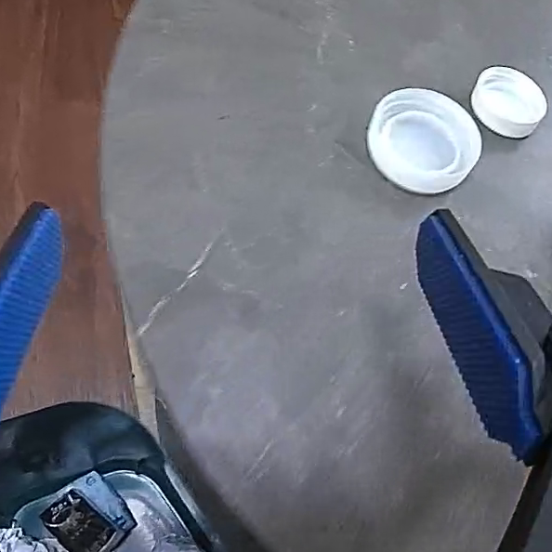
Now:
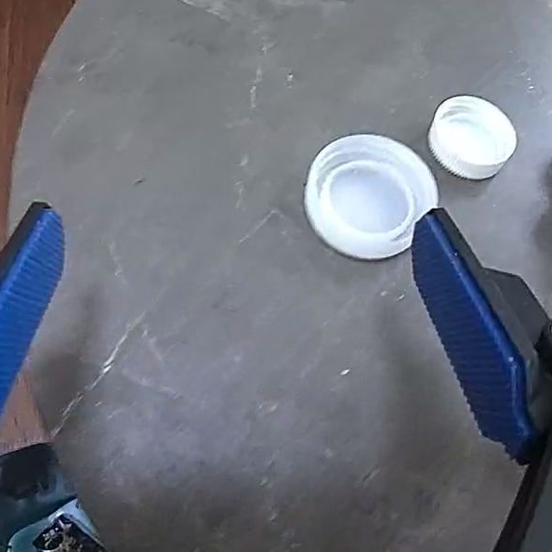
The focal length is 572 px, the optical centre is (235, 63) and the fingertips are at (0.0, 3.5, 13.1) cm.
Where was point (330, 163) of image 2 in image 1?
[389, 110]
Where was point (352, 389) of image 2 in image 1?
[410, 301]
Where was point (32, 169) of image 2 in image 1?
[123, 102]
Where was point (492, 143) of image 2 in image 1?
[525, 109]
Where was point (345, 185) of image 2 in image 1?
[402, 131]
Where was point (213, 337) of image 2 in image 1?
[289, 249]
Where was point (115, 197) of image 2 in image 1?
[200, 129]
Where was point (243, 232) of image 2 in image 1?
[314, 164]
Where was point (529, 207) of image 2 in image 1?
out of view
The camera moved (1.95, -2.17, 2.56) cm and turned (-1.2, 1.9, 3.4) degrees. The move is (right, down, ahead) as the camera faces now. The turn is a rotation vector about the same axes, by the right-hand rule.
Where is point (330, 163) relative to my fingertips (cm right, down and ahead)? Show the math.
In image 1: (389, 110)
Lens distortion: small
Corrected for the turn = (389, 110) rotated by (1.2, -1.9, -3.4) degrees = (371, 89)
Disparity in y = 89 − 163 = -74 px
Pixels from centre = 89 − 63 = 26 px
Depth = (focal length × move down − pixels from centre × move ahead) / disparity = (572 × (-2.17) − 26 × 2.56) / (-74) = (-1241.24 − 66.56) / (-74) = -1307.8 / (-74) = 17.7 cm
Right of the camera = (x − centre x) × depth / focal length = (330 − 235) × 17.7 / 572 = 2.9 cm
Down from the camera = (y − centre y) × depth / focal length = (163 − 63) × 17.7 / 572 = 3.1 cm
From the fingertips = (right, down, depth) − fingertips = (2.9, 3.1, 17.7) − (0.0, 3.5, 13.1) = (2.9, -0.4, 4.6) cm
If I closed now, would that point be between the fingertips? no
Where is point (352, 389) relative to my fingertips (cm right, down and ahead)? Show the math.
In image 1: (410, 301)
Lens distortion: too large to triangulate
Depth ≈ 13.0 cm
Right of the camera ≈ 3.1 cm
Down from the camera ≈ 8.5 cm
From the fingertips = (right, down, depth) − fingertips = (3.1, 8.5, 13.0) − (0.0, 3.5, 13.1) = (3.1, 5.0, -0.1) cm
If I closed now, would that point be between the fingertips? no
